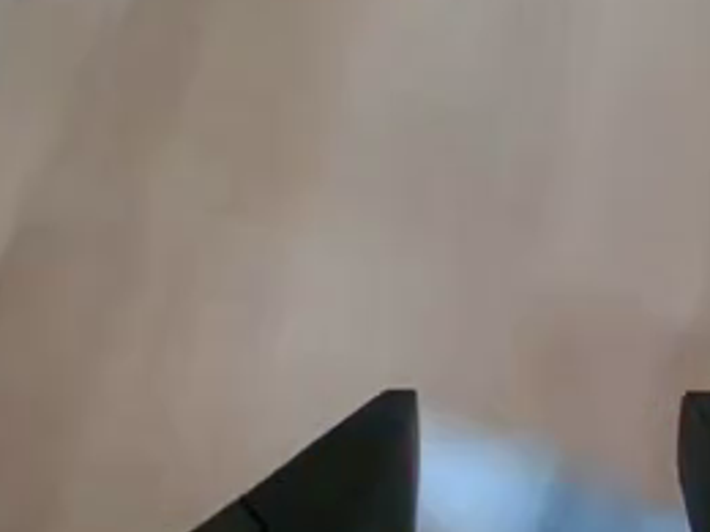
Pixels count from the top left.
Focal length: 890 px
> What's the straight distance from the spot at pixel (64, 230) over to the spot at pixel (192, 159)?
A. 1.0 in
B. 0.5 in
A
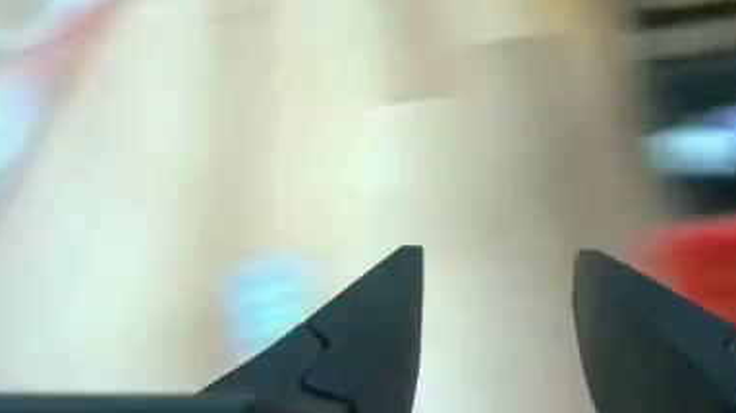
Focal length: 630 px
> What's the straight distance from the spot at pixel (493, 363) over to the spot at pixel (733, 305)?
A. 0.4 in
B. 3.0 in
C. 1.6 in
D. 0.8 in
B
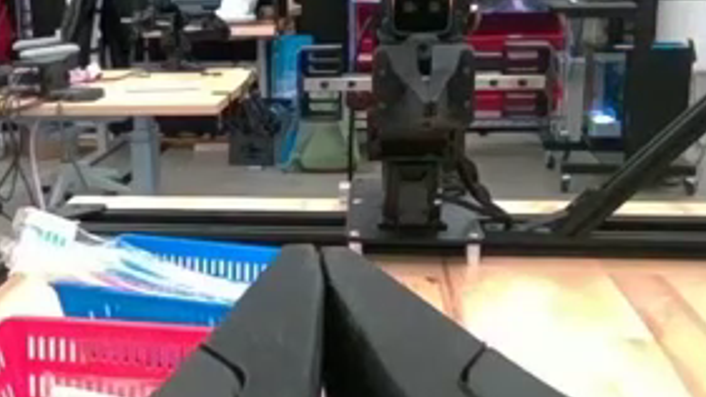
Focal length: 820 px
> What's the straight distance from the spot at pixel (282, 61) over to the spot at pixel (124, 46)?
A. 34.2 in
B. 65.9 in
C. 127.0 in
A
